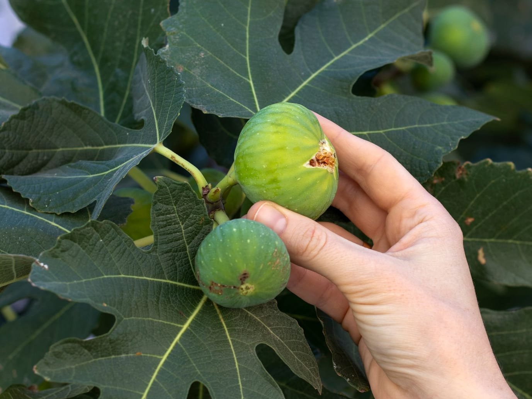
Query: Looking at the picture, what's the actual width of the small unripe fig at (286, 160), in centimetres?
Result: Probably around 5 cm.
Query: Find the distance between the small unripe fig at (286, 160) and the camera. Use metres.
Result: It's roughly 0.33 m from the lens.
